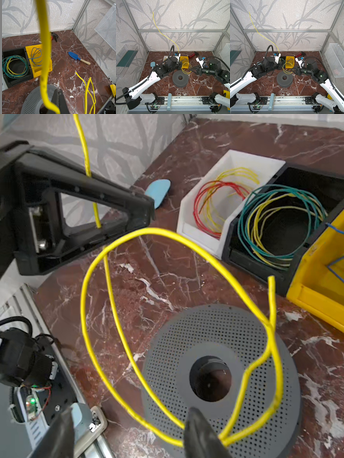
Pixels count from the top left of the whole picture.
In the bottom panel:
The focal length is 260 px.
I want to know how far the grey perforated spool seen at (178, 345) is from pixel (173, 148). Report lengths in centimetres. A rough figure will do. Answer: The estimated distance from pixel (173, 148) to the grey perforated spool seen at (178, 345) is 60 centimetres.
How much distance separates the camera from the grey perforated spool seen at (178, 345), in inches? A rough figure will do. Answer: Looking through the camera, the grey perforated spool seen at (178, 345) is about 16 inches away.
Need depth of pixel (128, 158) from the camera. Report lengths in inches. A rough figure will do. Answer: The distance from the camera to pixel (128, 158) is 31 inches.
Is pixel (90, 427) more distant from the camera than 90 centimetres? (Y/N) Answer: N
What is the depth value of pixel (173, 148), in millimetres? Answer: From the viewpoint of this photo, pixel (173, 148) is 775 millimetres away.
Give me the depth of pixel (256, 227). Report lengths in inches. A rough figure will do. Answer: The camera is separated from pixel (256, 227) by 18 inches.
